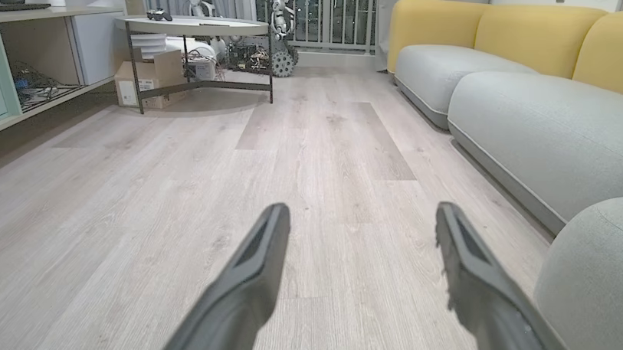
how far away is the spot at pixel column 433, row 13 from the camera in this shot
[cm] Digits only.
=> 266.6
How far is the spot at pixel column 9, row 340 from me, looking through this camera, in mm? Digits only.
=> 780
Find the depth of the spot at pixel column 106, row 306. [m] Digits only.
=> 0.853
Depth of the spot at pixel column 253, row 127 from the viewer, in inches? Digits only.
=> 76.4
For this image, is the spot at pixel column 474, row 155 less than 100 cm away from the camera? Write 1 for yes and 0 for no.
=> 0
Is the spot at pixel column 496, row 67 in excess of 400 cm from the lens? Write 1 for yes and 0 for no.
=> 0
